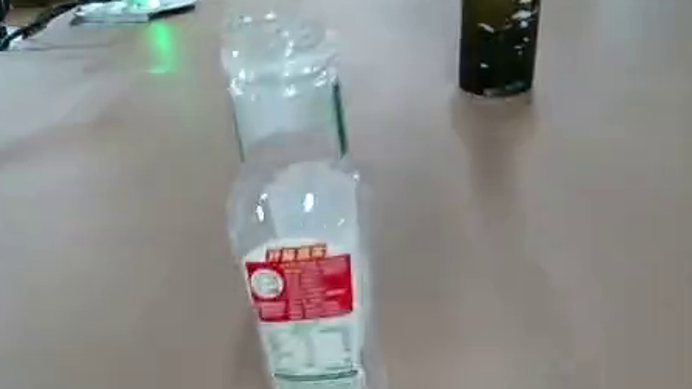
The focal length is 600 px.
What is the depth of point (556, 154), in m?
0.547
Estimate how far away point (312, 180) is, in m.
0.219
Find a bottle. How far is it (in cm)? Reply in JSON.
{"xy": [297, 236], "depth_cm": 22.2}
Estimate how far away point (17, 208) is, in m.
0.521
